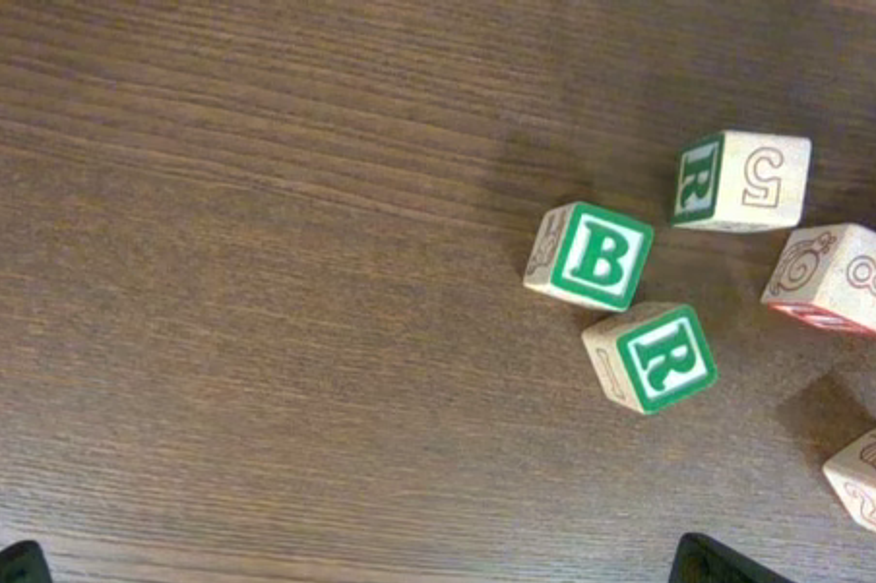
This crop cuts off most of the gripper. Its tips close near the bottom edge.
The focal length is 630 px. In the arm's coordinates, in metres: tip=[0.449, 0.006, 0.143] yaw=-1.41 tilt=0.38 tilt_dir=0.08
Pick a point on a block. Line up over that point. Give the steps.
Block: pixel (741, 186)
Going straight down, the gripper lands at: (353, 408)
Error right in the picture ≈ 0.132 m
Error up in the picture ≈ 0.082 m
Picture right, in the arm's axes = (cos(yaw), sin(yaw)) = (cos(-1.41), sin(-1.41)) = (0.160, -0.987)
Picture up, in the arm's axes = (-sin(yaw), cos(yaw)) = (0.987, 0.160)
Move = error right · picture right + error up · picture up = 0.132 · (0.160, -0.987) + 0.082 · (0.987, 0.160) = (0.102, -0.117) m
Target = tip + move = (0.449, 0.006) + (0.102, -0.117) = (0.551, -0.111) m
Length of the move = √(0.102² + (-0.117)²) = 0.155 m
Lined up before moving (within 0.02 m)? 0.155 ≥ 0.02, so no
